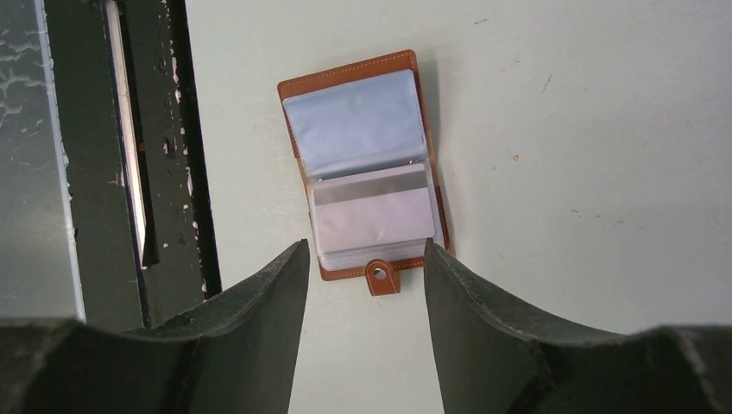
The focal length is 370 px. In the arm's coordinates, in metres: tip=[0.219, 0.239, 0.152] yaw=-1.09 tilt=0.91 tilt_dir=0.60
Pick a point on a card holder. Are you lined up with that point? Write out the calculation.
Card holder: at (351, 105)
Where the gripper would land if lowered vertically: (391, 232)
Gap right in the picture: about -0.028 m
Gap up in the picture: about 0.090 m
Picture right, in the arm's axes = (cos(yaw), sin(yaw)) = (cos(-1.09), sin(-1.09)) = (0.462, -0.887)
Picture up, in the arm's axes = (-sin(yaw), cos(yaw)) = (0.887, 0.462)
Move = gap right * picture right + gap up * picture up = -0.028 * (0.462, -0.887) + 0.090 * (0.887, 0.462) = (0.067, 0.066) m
New position = tip + move = (0.219, 0.239) + (0.067, 0.066) = (0.286, 0.305) m
Length of the move = sqrt(0.067^2 + 0.066^2) = 0.094 m
Lined up (within 0.02 m)? 0.094 >= 0.02, so no
